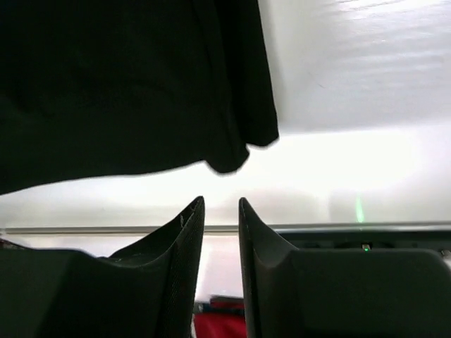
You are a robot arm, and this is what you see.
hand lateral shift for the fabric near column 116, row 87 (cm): left 6.2
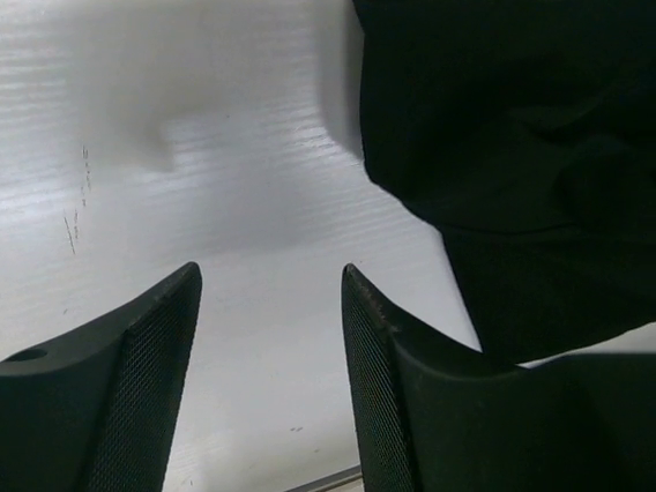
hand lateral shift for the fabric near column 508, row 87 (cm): right 10.0
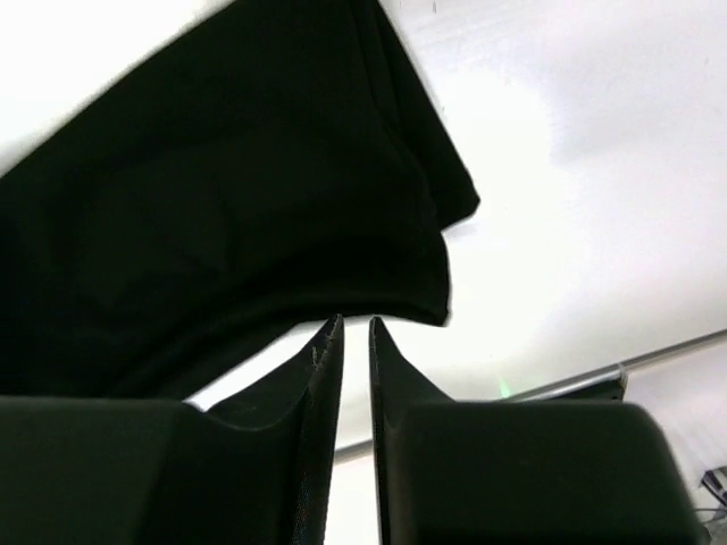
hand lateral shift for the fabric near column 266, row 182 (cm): left 5.3
